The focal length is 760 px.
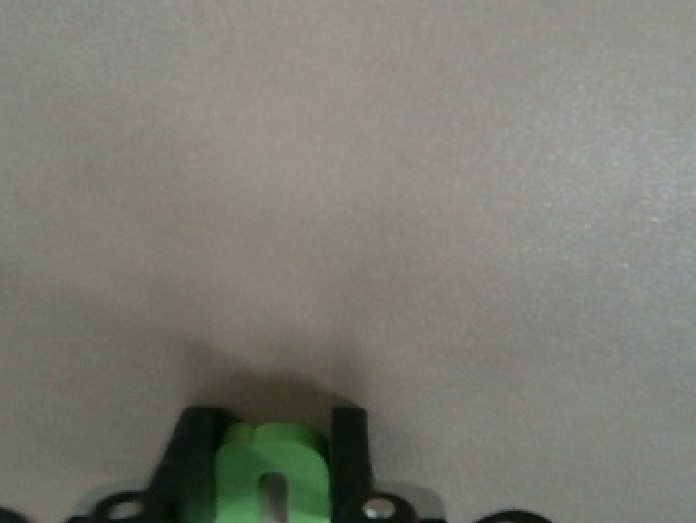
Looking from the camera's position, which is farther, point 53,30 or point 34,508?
point 34,508

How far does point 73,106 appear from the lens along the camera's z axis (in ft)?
0.472

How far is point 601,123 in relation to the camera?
149mm

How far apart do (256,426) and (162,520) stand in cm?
4.0

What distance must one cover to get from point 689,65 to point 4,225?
5.48 inches

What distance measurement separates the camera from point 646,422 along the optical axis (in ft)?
0.532

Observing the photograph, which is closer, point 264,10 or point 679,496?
point 264,10

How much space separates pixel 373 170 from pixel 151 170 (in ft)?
0.144

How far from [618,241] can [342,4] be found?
0.238 feet

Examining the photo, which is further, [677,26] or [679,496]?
[679,496]

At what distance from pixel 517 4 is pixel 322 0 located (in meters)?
0.038

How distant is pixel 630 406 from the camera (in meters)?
0.161

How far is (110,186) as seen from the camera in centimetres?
14.7

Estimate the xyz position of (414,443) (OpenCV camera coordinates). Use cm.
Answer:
(1.4, 3.7, 16.1)

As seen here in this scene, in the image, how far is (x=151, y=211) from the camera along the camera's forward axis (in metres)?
0.149

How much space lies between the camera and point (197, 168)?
0.147m

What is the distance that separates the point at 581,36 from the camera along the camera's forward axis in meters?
0.145

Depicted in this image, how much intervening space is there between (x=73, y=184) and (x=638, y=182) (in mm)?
112

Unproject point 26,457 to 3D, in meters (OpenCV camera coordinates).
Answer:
(-0.067, 0.041, 0.158)

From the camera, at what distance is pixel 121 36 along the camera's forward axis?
0.142 metres

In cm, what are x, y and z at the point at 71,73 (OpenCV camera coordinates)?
(-5.4, -3.7, 14.3)
